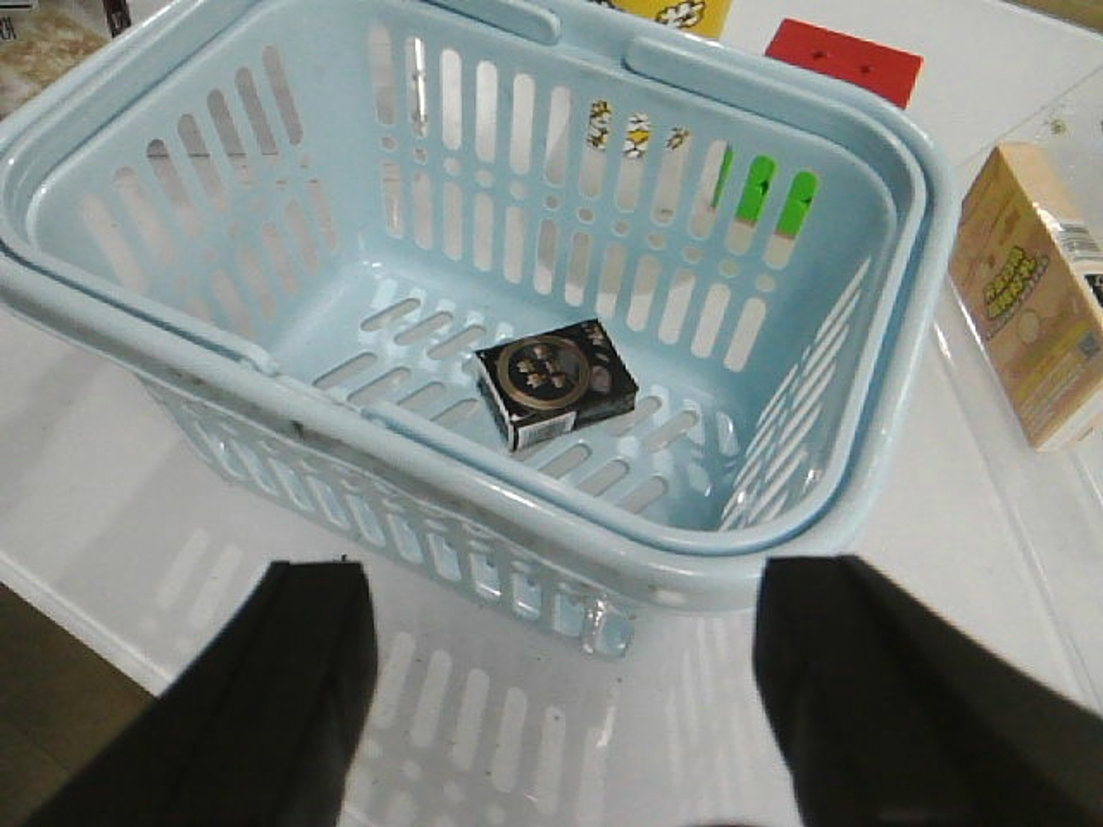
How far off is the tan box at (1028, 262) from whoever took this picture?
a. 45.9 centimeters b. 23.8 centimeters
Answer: a
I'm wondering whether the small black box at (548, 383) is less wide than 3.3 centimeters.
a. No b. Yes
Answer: a
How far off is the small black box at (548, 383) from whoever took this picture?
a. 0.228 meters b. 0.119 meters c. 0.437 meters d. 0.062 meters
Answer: c
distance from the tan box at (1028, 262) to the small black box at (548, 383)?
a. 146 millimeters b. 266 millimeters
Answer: b
